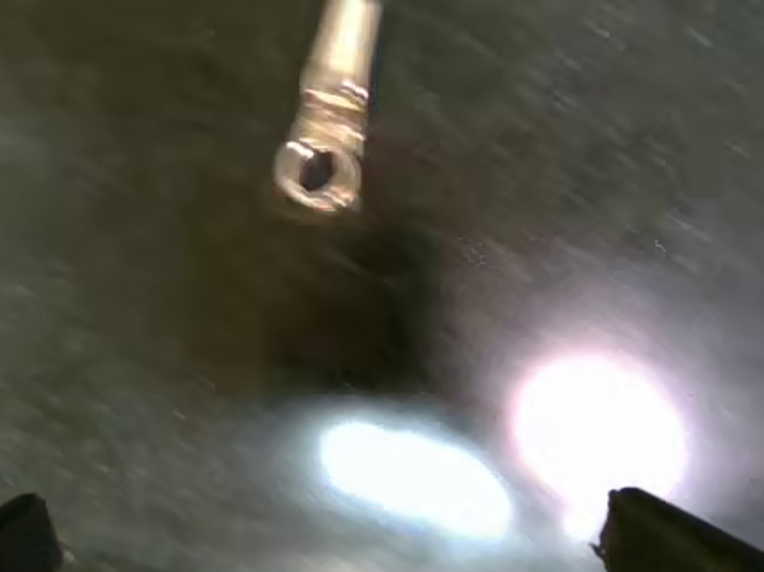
Q: how far are the fingertips from the silver wrench seen at 317,169? Measure in cm. Just the number.
11.5
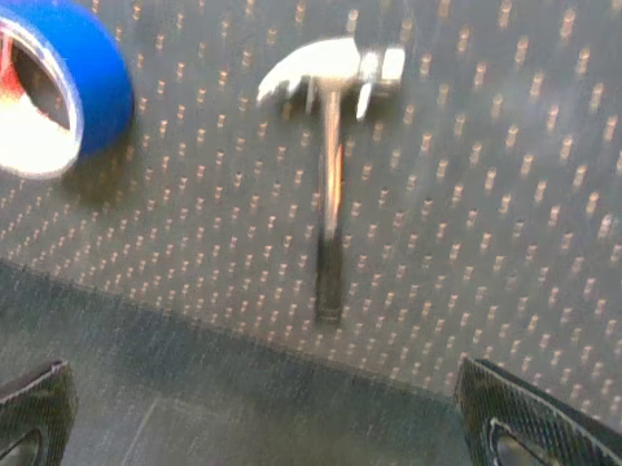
Q: how far are the fingertips from the pegboard seen at 515,172? Measure in cm. Just the number.
19.0
